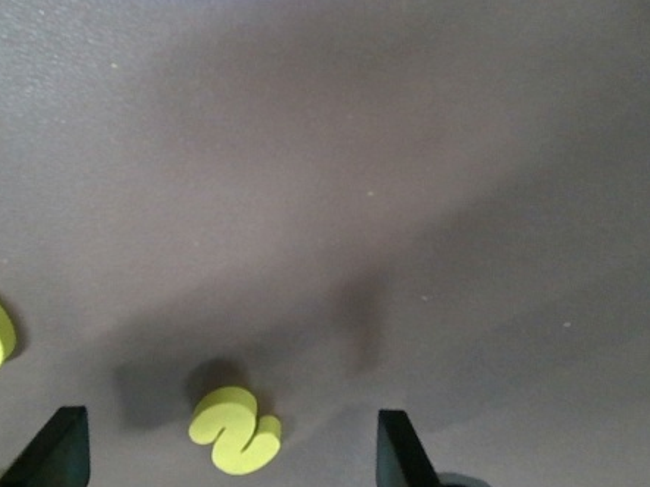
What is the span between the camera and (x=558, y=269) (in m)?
0.155

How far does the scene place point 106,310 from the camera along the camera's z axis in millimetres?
150

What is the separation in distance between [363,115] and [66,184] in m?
0.076

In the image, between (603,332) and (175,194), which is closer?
(175,194)

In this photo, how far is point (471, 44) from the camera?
13.3 centimetres

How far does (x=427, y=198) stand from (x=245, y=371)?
6.9cm

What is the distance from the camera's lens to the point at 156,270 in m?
0.147

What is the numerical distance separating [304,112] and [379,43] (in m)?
0.023

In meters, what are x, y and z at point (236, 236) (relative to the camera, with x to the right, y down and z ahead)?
(-0.023, -0.002, 0.145)

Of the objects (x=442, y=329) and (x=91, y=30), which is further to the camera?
(x=442, y=329)

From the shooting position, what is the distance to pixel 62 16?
0.124m

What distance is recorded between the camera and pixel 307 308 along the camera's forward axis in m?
0.154

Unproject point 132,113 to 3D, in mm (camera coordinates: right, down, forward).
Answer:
(-46, -31, 133)

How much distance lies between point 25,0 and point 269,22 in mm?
56

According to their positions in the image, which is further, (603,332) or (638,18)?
(603,332)

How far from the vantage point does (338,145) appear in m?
0.139

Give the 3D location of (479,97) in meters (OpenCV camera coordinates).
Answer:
(0.036, -0.035, 0.137)

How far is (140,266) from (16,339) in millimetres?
43

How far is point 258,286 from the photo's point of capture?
0.494 feet

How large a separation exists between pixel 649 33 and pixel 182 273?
0.413 ft

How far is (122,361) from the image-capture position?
0.156 meters
